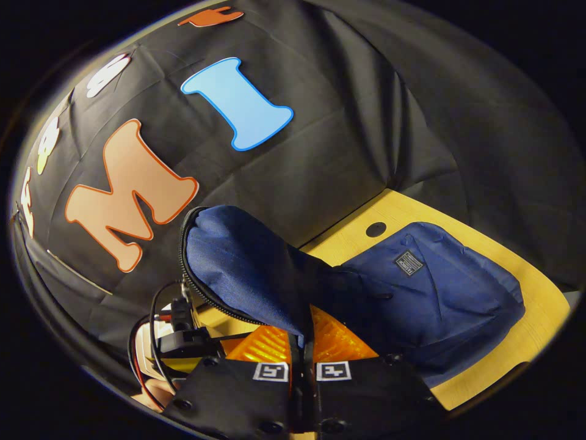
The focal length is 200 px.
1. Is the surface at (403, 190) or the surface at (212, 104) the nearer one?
the surface at (212, 104)
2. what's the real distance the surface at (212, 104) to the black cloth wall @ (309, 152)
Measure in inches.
about 9.9 in
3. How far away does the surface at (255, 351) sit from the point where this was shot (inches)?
about 3.1 in
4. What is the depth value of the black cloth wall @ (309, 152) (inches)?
about 16.1 in
